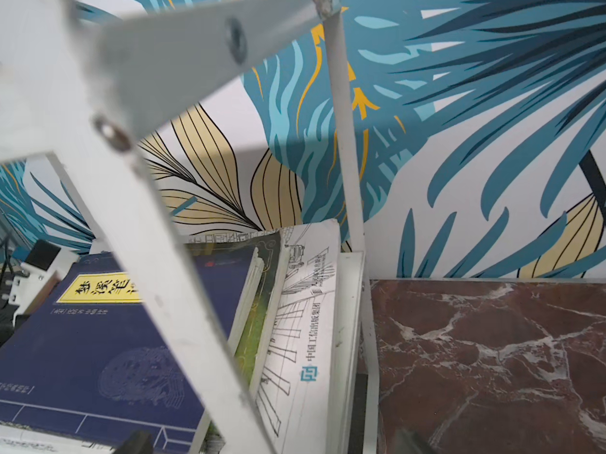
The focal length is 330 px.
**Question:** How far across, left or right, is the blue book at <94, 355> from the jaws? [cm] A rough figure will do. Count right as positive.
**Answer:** -11

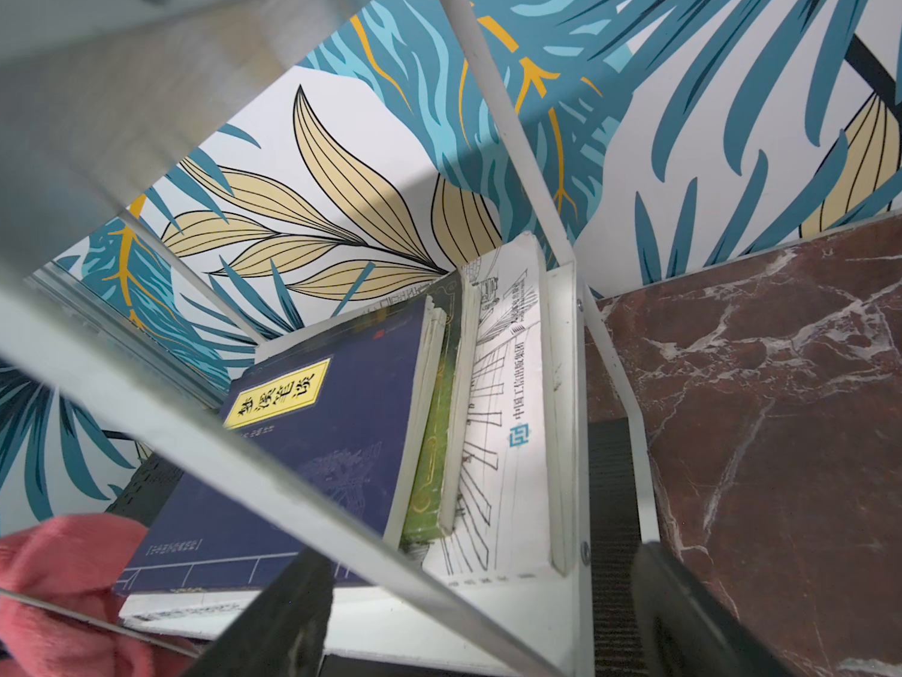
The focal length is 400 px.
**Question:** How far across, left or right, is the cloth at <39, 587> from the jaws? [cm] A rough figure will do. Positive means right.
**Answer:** -27

